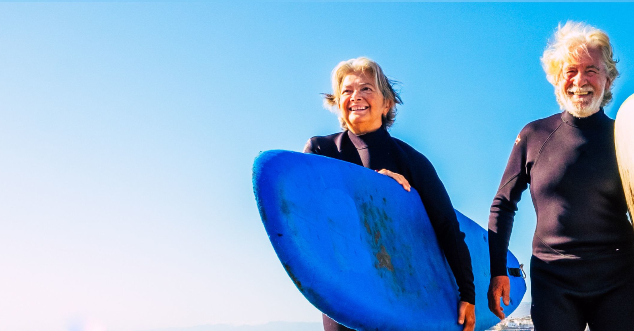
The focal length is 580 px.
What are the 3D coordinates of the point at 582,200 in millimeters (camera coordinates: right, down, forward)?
(927, 122, 2039)

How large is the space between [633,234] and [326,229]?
1092 millimetres

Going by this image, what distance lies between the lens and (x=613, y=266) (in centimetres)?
200

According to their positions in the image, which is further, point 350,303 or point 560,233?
point 560,233

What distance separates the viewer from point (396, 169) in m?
2.32

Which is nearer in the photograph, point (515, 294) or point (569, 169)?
point (569, 169)

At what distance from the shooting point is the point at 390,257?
2.10 metres

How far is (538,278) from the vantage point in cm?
211

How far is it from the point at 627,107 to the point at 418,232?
869 mm

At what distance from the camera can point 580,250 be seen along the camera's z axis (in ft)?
6.65

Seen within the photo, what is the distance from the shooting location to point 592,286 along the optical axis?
6.53 ft

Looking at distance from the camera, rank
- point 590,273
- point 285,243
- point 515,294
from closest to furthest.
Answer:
point 285,243 → point 590,273 → point 515,294

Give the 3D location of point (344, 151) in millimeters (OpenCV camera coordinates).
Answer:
(107, -54, 2291)

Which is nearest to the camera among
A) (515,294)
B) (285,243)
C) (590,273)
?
(285,243)

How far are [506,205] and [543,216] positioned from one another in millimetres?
188

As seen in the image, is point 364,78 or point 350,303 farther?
point 364,78

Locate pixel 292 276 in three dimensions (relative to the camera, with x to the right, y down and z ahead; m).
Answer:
(-0.07, 0.31, 1.61)

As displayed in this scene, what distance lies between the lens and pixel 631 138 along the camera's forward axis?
1.95 metres

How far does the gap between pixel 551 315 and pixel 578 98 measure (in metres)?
0.78

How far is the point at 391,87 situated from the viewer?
237cm

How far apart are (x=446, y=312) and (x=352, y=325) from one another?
2.06 feet

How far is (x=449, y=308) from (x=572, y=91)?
3.07 feet

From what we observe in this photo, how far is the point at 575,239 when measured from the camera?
2.03m
